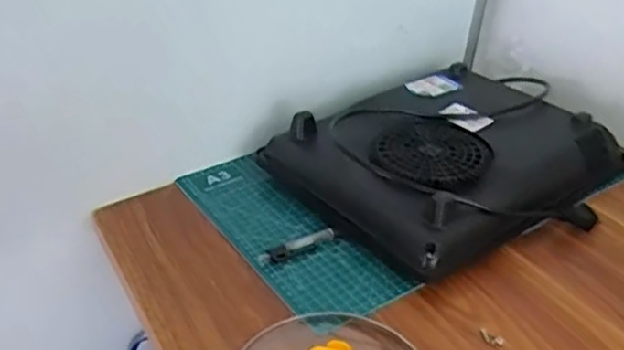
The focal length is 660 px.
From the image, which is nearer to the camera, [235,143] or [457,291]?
[457,291]

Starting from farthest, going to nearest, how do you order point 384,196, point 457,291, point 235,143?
point 235,143
point 384,196
point 457,291

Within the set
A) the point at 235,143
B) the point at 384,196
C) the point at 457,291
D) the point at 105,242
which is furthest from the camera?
the point at 235,143

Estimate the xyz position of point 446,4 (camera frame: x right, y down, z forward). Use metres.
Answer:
(0.178, -0.228, 0.887)

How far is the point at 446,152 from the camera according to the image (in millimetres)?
706

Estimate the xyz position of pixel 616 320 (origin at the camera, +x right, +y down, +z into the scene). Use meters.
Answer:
(0.263, 0.126, 0.579)

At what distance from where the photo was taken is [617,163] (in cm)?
75.7

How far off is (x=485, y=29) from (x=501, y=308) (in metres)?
0.497

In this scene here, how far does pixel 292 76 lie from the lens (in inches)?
31.70

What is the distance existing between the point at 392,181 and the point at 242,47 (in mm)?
210

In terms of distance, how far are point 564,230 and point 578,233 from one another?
1.4 cm

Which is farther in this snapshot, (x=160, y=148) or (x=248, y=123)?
(x=248, y=123)

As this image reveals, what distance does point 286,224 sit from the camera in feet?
2.346

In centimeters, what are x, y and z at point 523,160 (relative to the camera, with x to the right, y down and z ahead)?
(22.1, -1.5, 69.6)

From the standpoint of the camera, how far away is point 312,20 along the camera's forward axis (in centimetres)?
75.4

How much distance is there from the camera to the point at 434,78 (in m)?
0.848

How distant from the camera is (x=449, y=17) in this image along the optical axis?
0.906 m

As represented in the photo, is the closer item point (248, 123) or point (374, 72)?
point (248, 123)

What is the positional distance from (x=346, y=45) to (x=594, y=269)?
38.9 centimetres

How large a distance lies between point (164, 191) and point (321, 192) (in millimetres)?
186

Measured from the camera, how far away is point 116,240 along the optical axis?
725 millimetres

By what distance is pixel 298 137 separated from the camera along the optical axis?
29.64 inches

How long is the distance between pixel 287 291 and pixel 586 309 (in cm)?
26.6
